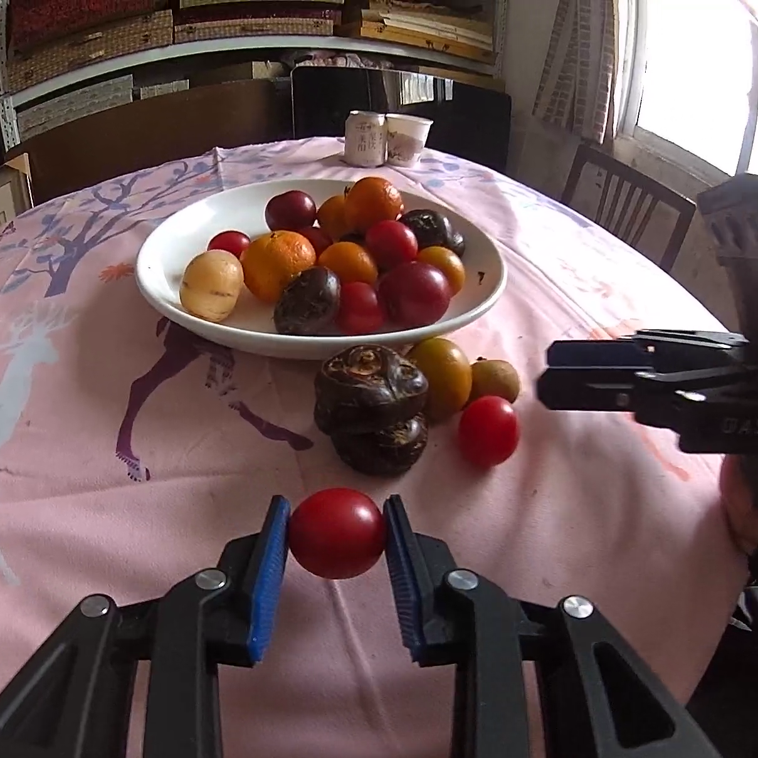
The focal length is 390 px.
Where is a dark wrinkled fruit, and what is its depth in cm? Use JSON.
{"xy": [307, 306], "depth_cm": 18.3}
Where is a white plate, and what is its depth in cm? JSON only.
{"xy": [185, 233], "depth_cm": 26.7}
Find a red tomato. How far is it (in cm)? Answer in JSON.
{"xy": [338, 527], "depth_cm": 10.7}
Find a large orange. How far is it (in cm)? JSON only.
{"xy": [276, 259], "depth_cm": 20.3}
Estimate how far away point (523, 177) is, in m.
1.327
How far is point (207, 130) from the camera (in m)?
0.925
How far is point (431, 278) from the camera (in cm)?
19.5
